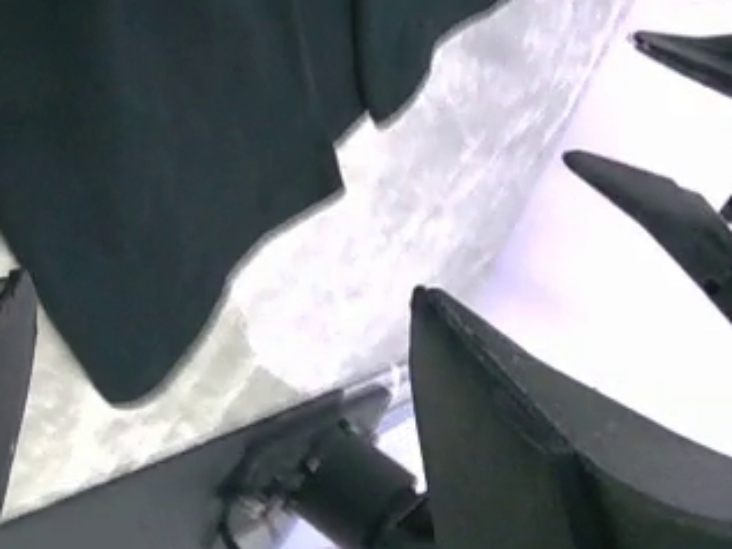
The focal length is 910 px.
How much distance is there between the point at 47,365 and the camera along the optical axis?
29.3 cm

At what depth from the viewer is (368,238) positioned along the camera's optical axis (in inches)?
19.38

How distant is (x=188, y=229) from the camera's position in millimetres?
313

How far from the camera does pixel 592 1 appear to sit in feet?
2.051

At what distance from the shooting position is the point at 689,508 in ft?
0.215

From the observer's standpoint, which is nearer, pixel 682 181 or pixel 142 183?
pixel 142 183

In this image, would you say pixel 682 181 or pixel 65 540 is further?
pixel 682 181

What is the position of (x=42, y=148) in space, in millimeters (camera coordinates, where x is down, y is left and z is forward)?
(-33, 85, 228)

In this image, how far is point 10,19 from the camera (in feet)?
0.644

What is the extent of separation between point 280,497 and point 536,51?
1.040 ft

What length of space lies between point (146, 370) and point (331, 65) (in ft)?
0.449

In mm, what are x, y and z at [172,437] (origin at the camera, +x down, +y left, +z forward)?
(73, 88, 409)

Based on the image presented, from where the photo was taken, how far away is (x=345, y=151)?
405 mm

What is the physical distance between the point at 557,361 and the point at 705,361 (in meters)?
0.117

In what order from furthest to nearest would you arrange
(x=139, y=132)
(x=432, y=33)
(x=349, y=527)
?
(x=349, y=527)
(x=432, y=33)
(x=139, y=132)

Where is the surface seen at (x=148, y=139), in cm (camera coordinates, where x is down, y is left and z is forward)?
(-4.1, 6.6, 26.8)

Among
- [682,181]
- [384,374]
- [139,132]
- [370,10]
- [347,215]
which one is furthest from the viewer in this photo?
[682,181]

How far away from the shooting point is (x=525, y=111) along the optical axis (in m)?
0.621

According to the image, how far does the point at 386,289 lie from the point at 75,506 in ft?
0.841

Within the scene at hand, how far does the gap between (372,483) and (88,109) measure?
0.366 m

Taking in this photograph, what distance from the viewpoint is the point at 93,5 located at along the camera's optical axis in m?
0.216

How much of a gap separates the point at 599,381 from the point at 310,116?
53.5 centimetres

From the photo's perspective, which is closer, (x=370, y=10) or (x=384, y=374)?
(x=370, y=10)
